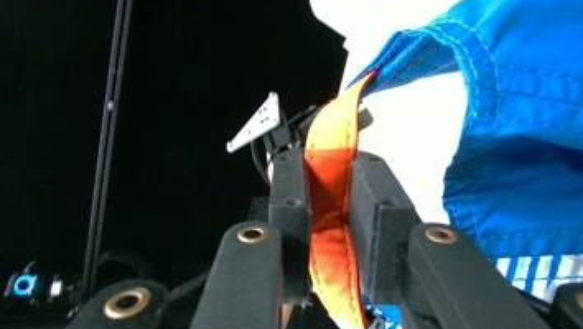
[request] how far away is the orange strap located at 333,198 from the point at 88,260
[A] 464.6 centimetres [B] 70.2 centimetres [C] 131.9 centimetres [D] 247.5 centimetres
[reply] [C]
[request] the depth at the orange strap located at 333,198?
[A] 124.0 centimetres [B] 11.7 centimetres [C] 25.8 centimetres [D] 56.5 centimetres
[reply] [B]
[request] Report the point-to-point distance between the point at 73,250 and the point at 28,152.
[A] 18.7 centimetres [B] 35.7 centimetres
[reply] [B]
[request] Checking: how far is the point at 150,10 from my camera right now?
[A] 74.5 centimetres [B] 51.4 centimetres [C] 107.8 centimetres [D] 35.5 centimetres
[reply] [C]
